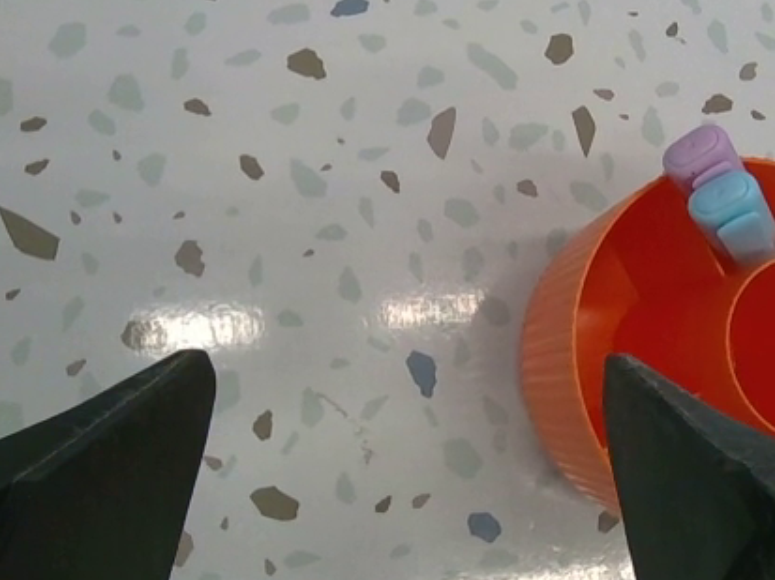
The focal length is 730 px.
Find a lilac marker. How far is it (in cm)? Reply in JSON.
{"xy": [702, 154], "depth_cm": 24.8}
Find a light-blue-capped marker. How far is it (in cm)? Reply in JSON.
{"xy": [727, 207], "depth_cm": 24.0}
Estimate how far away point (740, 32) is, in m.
0.41
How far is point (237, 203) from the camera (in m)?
0.34
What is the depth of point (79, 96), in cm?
33.3
